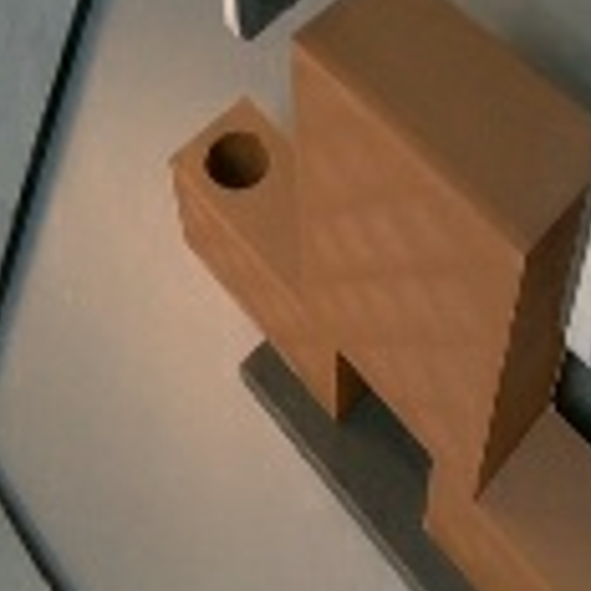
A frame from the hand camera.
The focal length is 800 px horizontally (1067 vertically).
Along the viewing direction, how far away is the point at (323, 389), in centimetres? Roughly is fine. around 23 cm
Length of the straight line joining the point at (359, 236) and the point at (323, 389), in centimetres? Roughly is fine. around 6 cm
In this photo, does the point at (379, 257) lie less than 8.1 cm from the point the shot was taken from? Write 1 for yes and 0 for no. 0
Tell me the distance between the point at (379, 257) and the point at (267, 298). In centimetres, please. Roughly is fine. around 7 cm
how far is it the point at (389, 12) to the point at (410, 114)
In centimetres, please. Roughly is fine. around 2 cm
Is distance camera to the point at (226, 440) smaller than 12 cm? Write 1 for yes and 0 for no. 0
